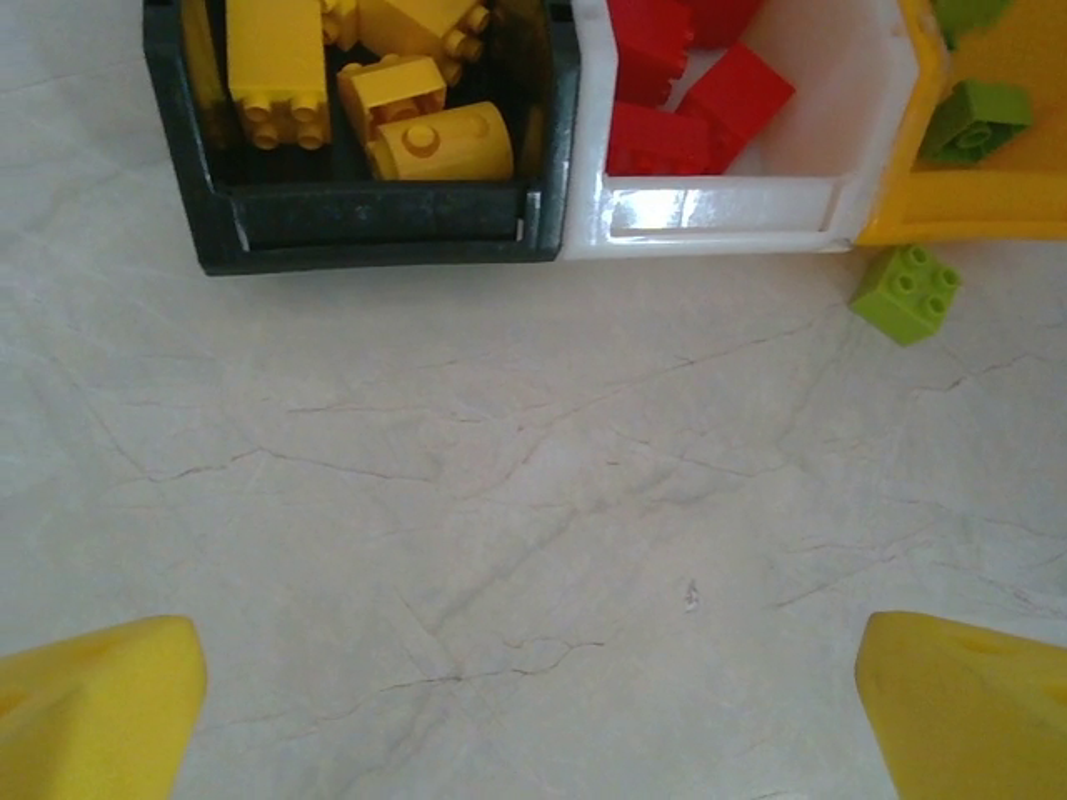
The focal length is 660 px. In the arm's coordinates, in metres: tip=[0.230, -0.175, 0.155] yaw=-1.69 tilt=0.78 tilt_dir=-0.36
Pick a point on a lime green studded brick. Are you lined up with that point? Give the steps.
Lime green studded brick: at (906, 292)
Where the gripper would land, going straight down: (435, 623)
Gap right in the picture ≈ 0.183 m
Gap up in the picture ≈ 0.126 m
Picture right, in the arm's axes = (cos(yaw), sin(yaw)) = (cos(-1.69), sin(-1.69)) = (-0.119, -0.993)
Picture up, in the arm's axes = (-sin(yaw), cos(yaw)) = (0.993, -0.119)
Move = gap right * picture right + gap up * picture up = 0.183 * (-0.119, -0.993) + 0.126 * (0.993, -0.119) = (0.103, -0.197) m
New position = tip + move = (0.230, -0.175) + (0.103, -0.197) = (0.333, -0.372) m
Distance to move = sqrt(0.103^2 + (-0.197)^2) = 0.222 m
Lined up (within 0.02 m)? 0.222 >= 0.02, so no
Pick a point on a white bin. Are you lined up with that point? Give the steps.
White bin: at (797, 192)
Where the gripper would land, going straight down: (435, 623)
Gap right in the picture ≈ 0.124 m
Gap up in the picture ≈ 0.151 m
Picture right, in the arm's axes = (cos(yaw), sin(yaw)) = (cos(-1.69), sin(-1.69)) = (-0.119, -0.993)
Picture up, in the arm's axes = (-sin(yaw), cos(yaw)) = (0.993, -0.119)
Move = gap right * picture right + gap up * picture up = 0.124 * (-0.119, -0.993) + 0.151 * (0.993, -0.119) = (0.135, -0.141) m
New position = tip + move = (0.230, -0.175) + (0.135, -0.141) = (0.365, -0.316) m
Distance to move = sqrt(0.135^2 + (-0.141)^2) = 0.195 m
Lined up (within 0.02 m)? 0.195 >= 0.02, so no
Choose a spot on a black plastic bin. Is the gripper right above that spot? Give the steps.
Black plastic bin: at (284, 209)
Where the gripper would land, going straight down: (435, 623)
Gap right in the picture ≈ -0.056 m
Gap up in the picture ≈ 0.124 m
Picture right, in the arm's axes = (cos(yaw), sin(yaw)) = (cos(-1.69), sin(-1.69)) = (-0.119, -0.993)
Picture up, in the arm's axes = (-sin(yaw), cos(yaw)) = (0.993, -0.119)
Move = gap right * picture right + gap up * picture up = -0.056 * (-0.119, -0.993) + 0.124 * (0.993, -0.119) = (0.130, 0.041) m
New position = tip + move = (0.230, -0.175) + (0.130, 0.041) = (0.360, -0.134) m
Distance to move = sqrt(0.130^2 + 0.041^2) = 0.136 m
Lined up (within 0.02 m)? 0.136 >= 0.02, so no
